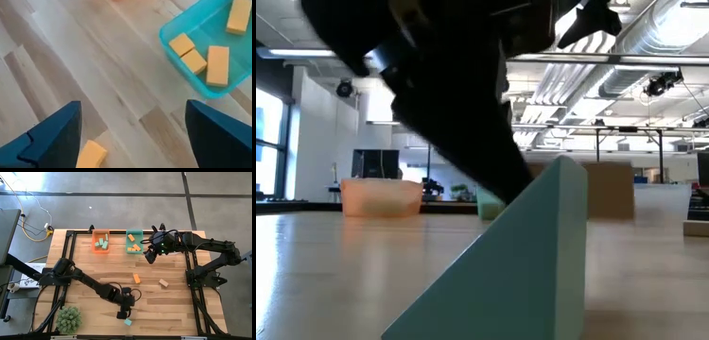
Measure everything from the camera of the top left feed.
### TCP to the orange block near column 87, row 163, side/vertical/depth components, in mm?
To get to the orange block near column 87, row 163: 47 millimeters to the left, 193 millimeters down and 184 millimeters forward.

